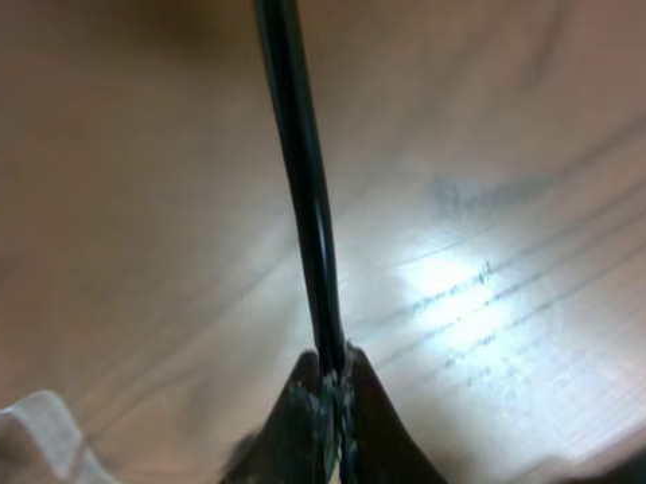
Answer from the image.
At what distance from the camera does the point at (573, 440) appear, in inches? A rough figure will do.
9
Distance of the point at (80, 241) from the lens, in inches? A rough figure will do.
7
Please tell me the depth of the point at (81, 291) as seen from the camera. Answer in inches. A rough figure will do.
7
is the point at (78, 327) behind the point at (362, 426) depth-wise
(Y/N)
Y.
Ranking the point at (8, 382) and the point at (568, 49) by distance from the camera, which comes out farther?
point at (8, 382)
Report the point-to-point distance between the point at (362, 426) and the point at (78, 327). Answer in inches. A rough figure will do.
6
